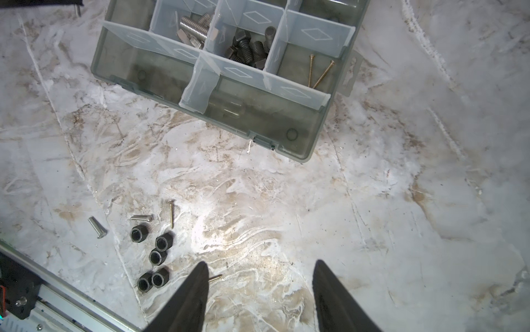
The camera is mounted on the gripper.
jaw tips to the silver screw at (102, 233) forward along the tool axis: 15.8 centimetres
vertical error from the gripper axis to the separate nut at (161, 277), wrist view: 16.8 centimetres down
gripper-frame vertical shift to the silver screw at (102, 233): 13.4 centimetres down
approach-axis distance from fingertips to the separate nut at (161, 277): 11.1 centimetres
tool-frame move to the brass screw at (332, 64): 9.2 centimetres to the right, 8.8 centimetres up and 19.6 centimetres forward
